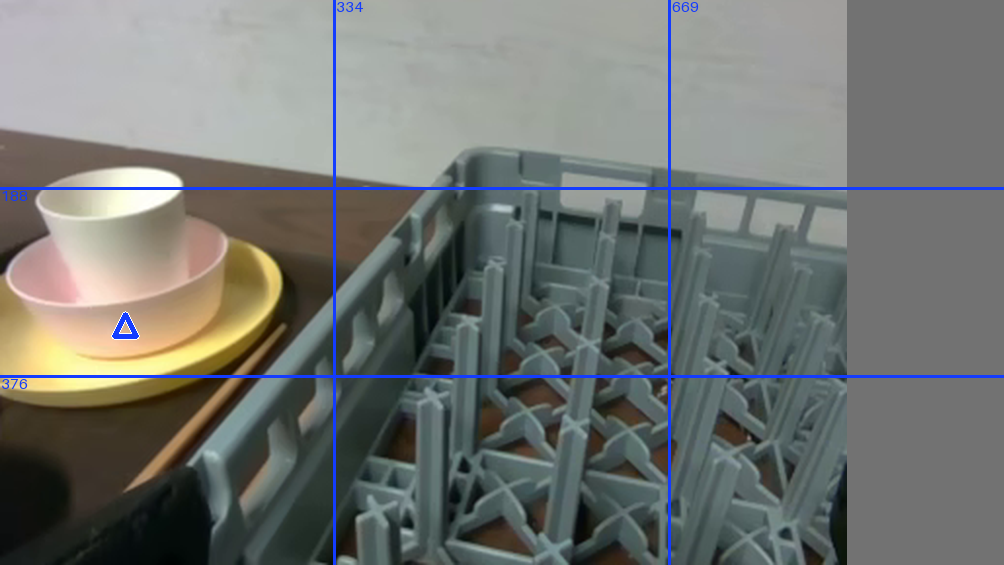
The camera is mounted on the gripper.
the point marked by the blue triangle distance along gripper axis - 23.9 cm
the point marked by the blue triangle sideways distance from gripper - 21.6 cm to the left
